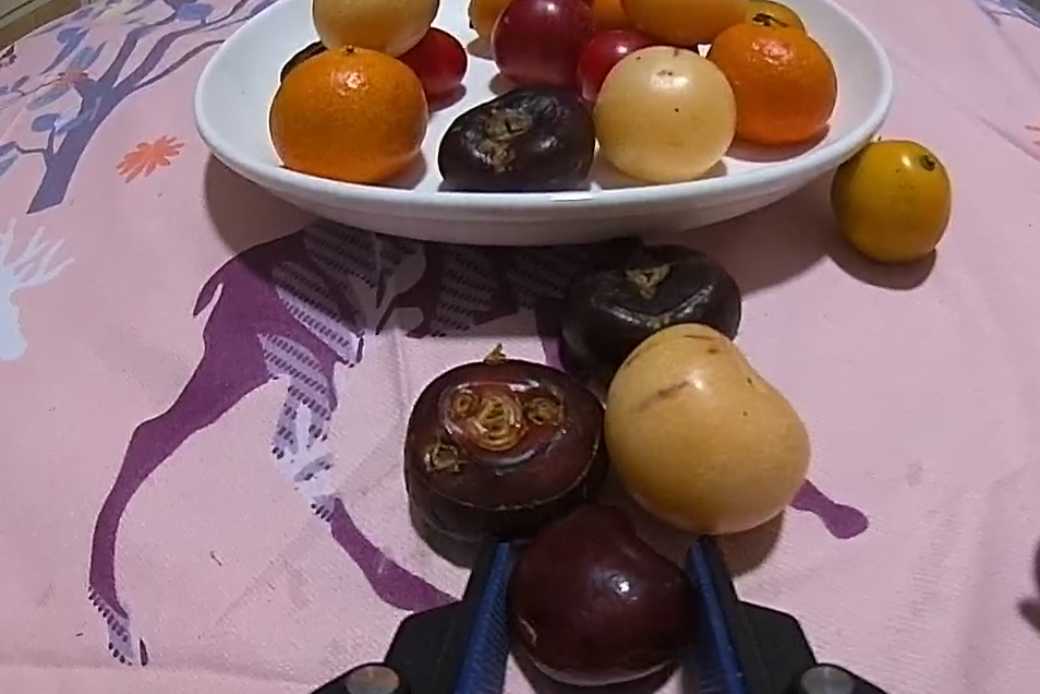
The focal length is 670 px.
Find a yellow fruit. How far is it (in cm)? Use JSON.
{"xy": [699, 432], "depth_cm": 11.1}
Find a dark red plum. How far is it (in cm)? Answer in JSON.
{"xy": [601, 596], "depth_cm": 10.4}
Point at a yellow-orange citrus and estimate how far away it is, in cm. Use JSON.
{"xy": [890, 200], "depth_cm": 16.5}
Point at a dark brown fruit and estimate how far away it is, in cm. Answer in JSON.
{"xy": [503, 443], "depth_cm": 12.2}
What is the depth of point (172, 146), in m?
0.23
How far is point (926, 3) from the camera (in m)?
0.33
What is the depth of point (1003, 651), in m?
0.12
